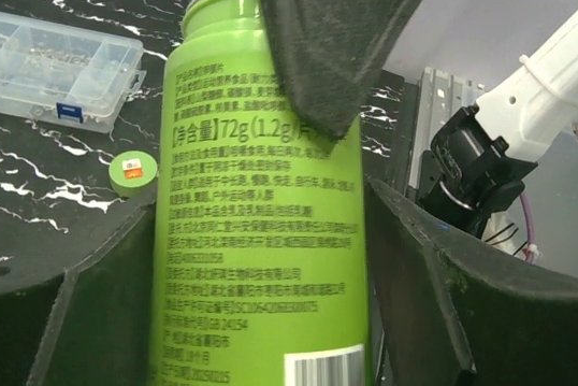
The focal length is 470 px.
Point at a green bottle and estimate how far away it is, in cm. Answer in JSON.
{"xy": [259, 310], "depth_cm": 8.8}
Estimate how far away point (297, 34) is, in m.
0.091
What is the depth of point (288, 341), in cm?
8.8
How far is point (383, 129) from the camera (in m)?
0.634
